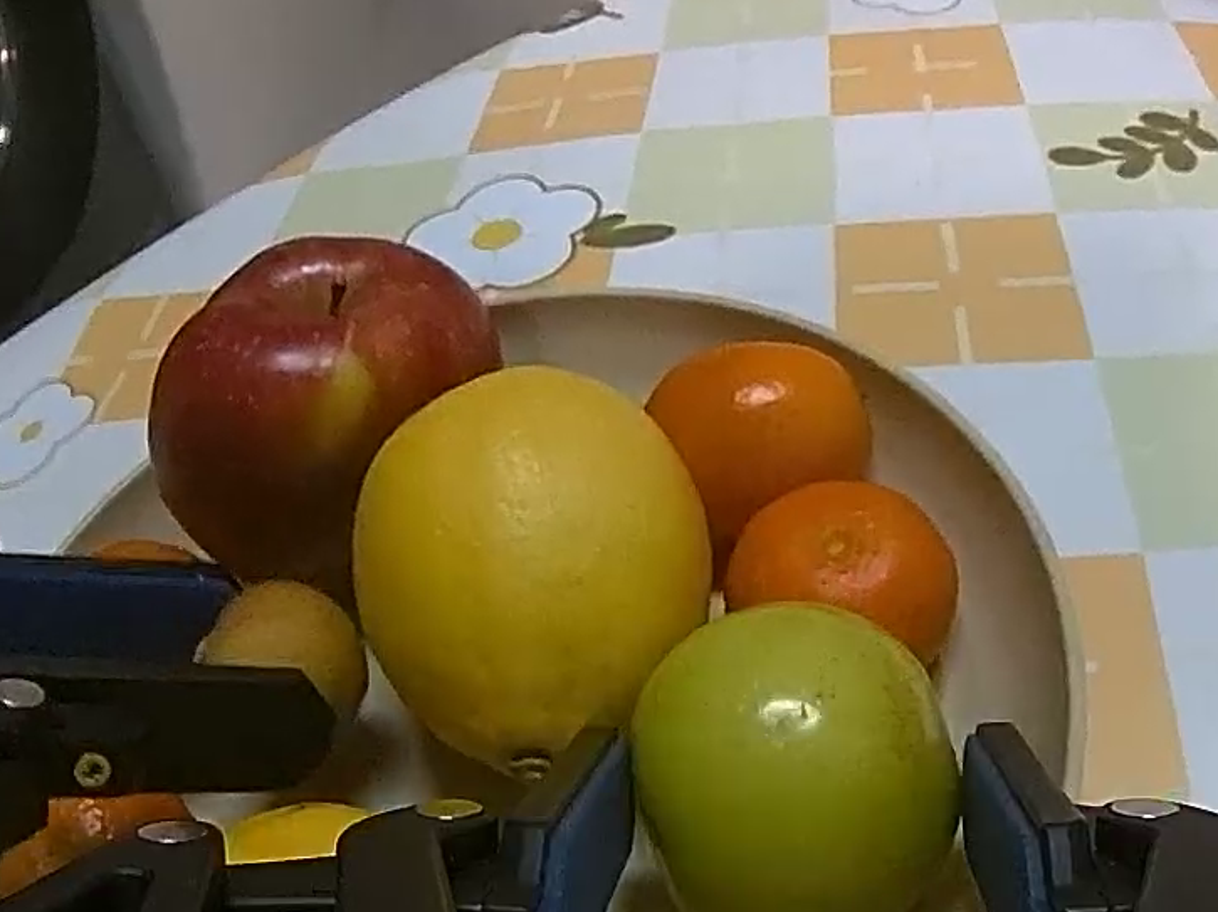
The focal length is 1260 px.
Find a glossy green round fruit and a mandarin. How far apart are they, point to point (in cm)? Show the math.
Glossy green round fruit: at (793, 766), depth ≈ 13.7 cm
Mandarin: at (850, 546), depth ≈ 19.0 cm
Difference across the image ≈ 2.3 cm
Depth difference = 19.0 − 13.7 = 5.3 cm
Straight-line distance = √(difference across the image² + depth difference²) = √(2.3² + 5.3²) = 5.8 cm
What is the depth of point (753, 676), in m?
0.146
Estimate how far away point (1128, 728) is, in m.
0.195
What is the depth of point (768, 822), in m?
0.136
